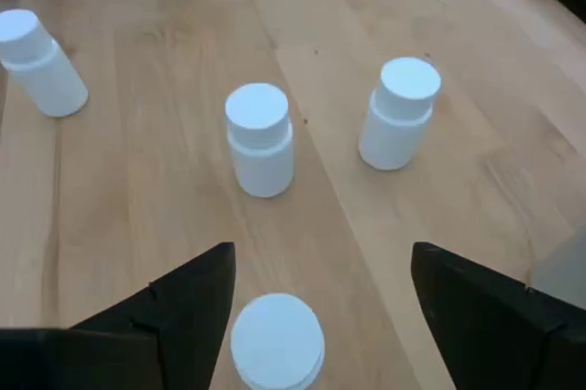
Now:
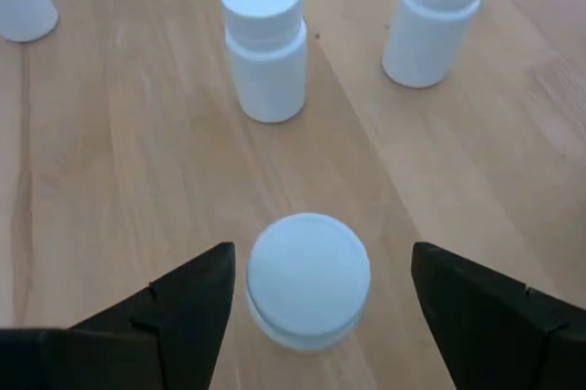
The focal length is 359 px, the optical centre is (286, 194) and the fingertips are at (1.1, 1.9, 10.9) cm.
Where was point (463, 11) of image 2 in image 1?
[418, 120]
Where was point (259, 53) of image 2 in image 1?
[255, 150]
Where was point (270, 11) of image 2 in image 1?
[263, 124]
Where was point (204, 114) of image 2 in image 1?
[207, 184]
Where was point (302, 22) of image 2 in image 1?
[290, 125]
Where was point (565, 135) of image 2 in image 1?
[505, 214]
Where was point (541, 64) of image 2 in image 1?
[489, 152]
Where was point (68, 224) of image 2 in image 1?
[89, 280]
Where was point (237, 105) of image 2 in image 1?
[235, 180]
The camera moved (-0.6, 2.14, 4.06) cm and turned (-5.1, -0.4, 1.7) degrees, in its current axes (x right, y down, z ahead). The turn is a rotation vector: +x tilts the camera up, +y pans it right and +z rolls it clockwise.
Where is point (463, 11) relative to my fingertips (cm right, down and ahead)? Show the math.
Same point in image 1: (418, 120)
Lens distortion: small
With the camera's turn undone = (418, 120) rotated by (5.1, 0.4, -1.7) degrees = (421, 82)
Shift in y = 82 - 11 = 71 px
Pixels from centre = 82 - 194 = -112 px
Depth = (focal length × move down - pixels from centre × move ahead) / shift = (359 × 2.14 - (-112) × 4.06) / 71 = (768.26 - (-454.72)) / 71 = 1222.98 / 71 = 17.2 cm
Right of the camera ≈ 8.6 cm
Down from the camera ≈ -8.9 cm
Offset = (right, down, depth) - fingertips = (8.6, -8.9, 17.2) - (1.1, 1.9, 10.9) = (7.5, -10.8, 6.3) cm
Between the fingers? no
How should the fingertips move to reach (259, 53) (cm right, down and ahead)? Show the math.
Same point in image 1: (255, 150)
Lens distortion: small
With the camera's turn undone = (255, 150) rotated by (5.1, 0.4, -1.7) degrees = (255, 118)
Shift in y = 118 - 53 = 65 px
Pixels from centre = 118 - 194 = -76 px
Depth = (focal length × move down - pixels from centre × move ahead) / shift = (359 × 2.14 - (-76) × 4.06) / 65 = (768.26 - (-308.56)) / 65 = 1076.82 / 65 = 16.6 cm
Right of the camera = (x - centre x) × depth / focal length = (259 - 286) × 16.6 / 359 = -1.2 cm
Down from the camera = (y - centre y) × depth / focal length = (53 - 194) × 16.6 / 359 = -6.5 cm
Offset = (right, down, depth) - fingertips = (-1.2, -6.5, 16.6) - (1.1, 1.9, 10.9) = (-2.3, -8.4, 5.7) cm
Between the fingers? no
